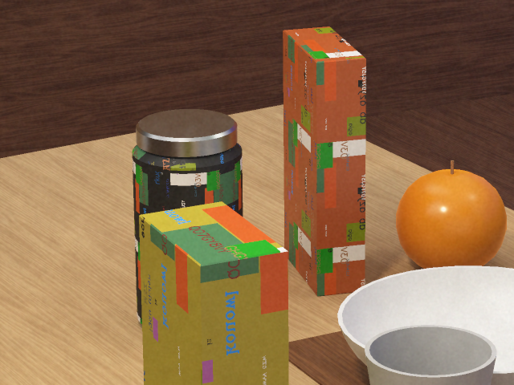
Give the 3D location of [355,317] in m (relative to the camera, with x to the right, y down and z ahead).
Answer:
(0.067, 0.085, 1.566)

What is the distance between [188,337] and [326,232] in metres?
0.36

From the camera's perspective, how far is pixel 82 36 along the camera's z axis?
460.5cm

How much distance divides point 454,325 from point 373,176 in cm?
36.1

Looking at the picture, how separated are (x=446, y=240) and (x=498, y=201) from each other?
0.05 m

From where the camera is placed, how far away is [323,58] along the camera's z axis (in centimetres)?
164.4

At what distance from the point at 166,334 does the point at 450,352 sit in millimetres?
189

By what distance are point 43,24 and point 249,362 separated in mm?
3283

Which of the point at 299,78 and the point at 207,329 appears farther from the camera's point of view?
the point at 299,78

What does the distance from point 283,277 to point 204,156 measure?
0.27 meters

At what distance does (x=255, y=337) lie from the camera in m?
1.33

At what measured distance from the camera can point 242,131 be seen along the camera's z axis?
2071 millimetres

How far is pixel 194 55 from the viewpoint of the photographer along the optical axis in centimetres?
473.0

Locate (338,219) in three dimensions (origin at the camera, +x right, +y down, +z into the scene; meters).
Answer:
(0.059, 0.020, 1.680)

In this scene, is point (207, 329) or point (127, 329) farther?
point (127, 329)

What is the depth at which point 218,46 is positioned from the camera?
4.75 metres

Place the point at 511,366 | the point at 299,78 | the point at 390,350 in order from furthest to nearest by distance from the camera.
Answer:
the point at 299,78 → the point at 511,366 → the point at 390,350

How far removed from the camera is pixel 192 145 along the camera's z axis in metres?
1.57

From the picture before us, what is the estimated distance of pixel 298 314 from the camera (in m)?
1.67

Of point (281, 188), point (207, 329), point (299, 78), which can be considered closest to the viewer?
point (207, 329)

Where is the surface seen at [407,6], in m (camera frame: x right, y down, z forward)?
(0.321, -0.398, 4.920)

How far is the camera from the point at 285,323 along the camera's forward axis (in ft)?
4.38

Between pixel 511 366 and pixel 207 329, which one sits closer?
pixel 207 329
